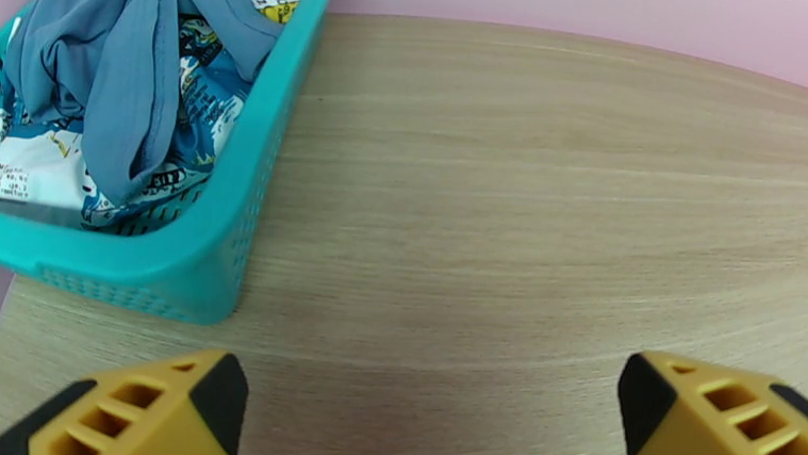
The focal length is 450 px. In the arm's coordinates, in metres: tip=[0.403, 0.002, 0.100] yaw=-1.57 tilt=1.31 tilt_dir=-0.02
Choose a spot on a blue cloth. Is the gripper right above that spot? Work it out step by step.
Blue cloth: pixel (94, 48)
Where the gripper would land: (412, 452)
Error right in the image ≈ -0.231 m
Error up in the image ≈ 0.194 m
Image right, in the arm's axes = (cos(yaw), sin(yaw)) = (cos(-1.57), sin(-1.57)) = (0.001, -1.000)
Image up, in the arm's axes = (-sin(yaw), cos(yaw)) = (1.000, 0.001)
Move = error right * image right + error up * image up = -0.231 * (0.001, -1.000) + 0.194 * (1.000, 0.001) = (0.194, 0.231) m
Goal = tip + move = (0.403, 0.002) + (0.194, 0.231) = (0.597, 0.233) m
Distance to move = sqrt(0.194^2 + 0.231^2) = 0.302 m
Lined up (within 0.02 m)? 0.302 >= 0.02, so no
